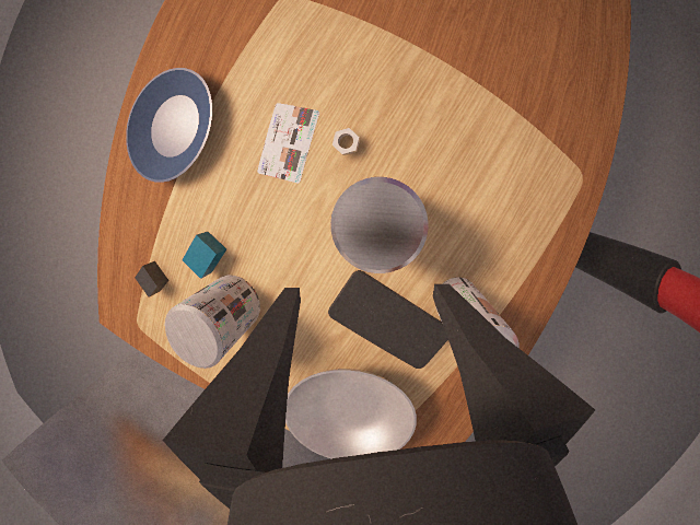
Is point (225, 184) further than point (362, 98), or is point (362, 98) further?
point (225, 184)

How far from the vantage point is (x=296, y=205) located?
1.084 ft

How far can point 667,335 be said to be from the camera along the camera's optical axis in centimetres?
106.2

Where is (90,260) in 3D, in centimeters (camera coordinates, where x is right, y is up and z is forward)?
(-158.9, 1.0, 133.5)

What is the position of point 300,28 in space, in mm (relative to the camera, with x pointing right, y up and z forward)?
(-59, 278, 275)

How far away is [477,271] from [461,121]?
6.79 inches

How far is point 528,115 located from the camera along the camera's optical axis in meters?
0.27

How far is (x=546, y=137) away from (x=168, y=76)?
47.6 centimetres

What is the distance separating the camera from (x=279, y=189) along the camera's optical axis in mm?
328

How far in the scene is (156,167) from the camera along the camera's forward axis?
1.056ft

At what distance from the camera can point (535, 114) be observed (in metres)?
0.27

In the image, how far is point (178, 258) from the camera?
36.5 centimetres

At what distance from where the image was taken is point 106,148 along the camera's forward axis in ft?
3.76

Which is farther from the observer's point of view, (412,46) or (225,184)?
(225,184)

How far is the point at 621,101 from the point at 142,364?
1032 mm

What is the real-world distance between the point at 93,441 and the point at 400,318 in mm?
585

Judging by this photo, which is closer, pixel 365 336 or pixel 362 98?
pixel 362 98
